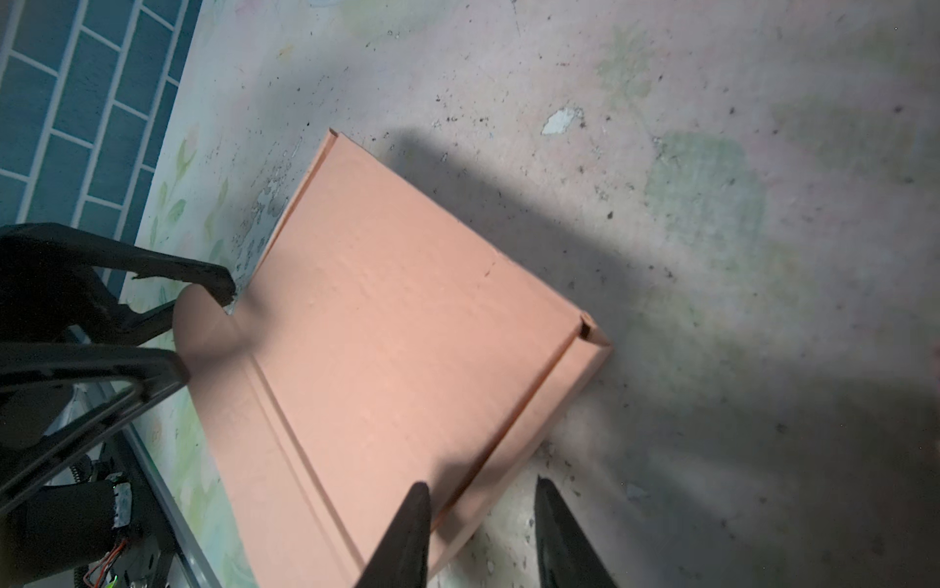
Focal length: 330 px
gripper-frame offset to the box at x=396, y=362 (centimeters) = 2.7 to the left, 2.0 up, 3.3 forward
